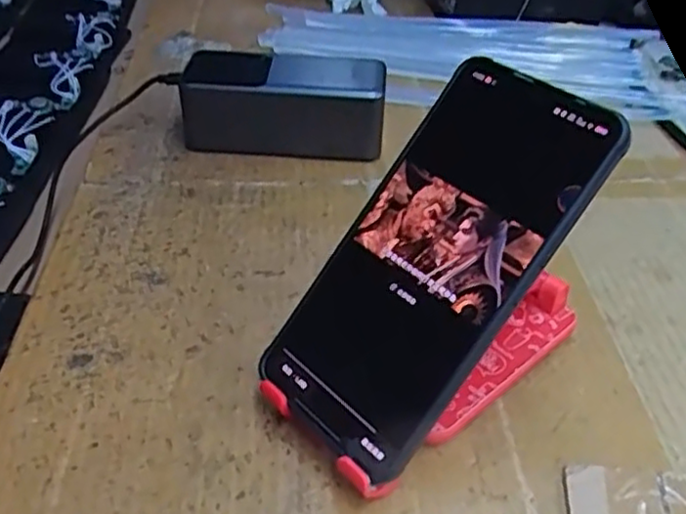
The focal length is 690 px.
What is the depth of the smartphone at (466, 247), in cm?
27.2
